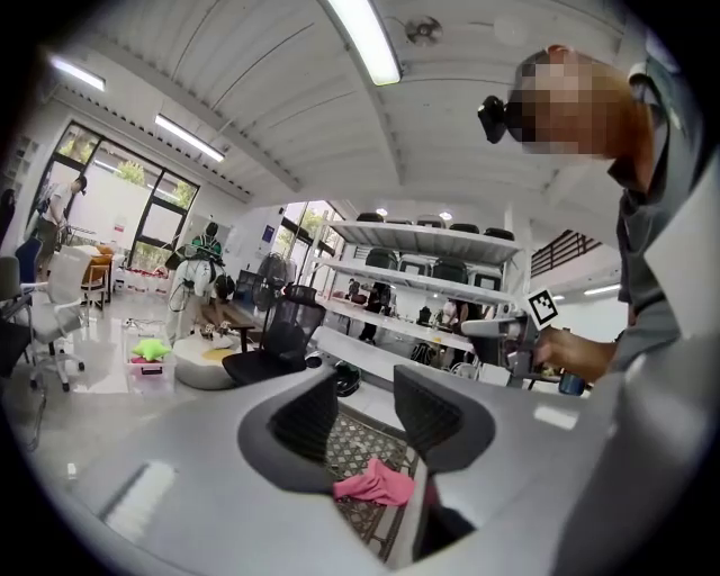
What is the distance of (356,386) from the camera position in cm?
157.2

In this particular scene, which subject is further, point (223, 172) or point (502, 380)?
point (223, 172)

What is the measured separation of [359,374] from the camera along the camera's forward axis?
165.4 cm

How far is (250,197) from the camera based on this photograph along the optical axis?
347.6cm

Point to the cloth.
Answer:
(371, 483)

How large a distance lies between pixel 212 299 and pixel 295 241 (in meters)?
3.347

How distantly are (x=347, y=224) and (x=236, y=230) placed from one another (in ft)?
11.322

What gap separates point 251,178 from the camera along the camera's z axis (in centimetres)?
271.6

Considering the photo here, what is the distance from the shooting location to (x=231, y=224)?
127.10 inches

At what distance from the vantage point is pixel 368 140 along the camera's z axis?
1.567 m

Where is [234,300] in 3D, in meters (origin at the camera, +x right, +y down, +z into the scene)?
(-3.020, 0.384, 3.410)

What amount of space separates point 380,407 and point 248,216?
4.734m

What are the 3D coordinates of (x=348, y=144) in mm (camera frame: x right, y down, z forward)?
(-181, -1682, 1685)

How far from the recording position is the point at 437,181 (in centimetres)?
186.1

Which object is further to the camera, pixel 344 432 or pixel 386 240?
pixel 386 240

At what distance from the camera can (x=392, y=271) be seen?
4.468 ft

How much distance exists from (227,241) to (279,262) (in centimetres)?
165.7

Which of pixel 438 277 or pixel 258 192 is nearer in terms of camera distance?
pixel 438 277
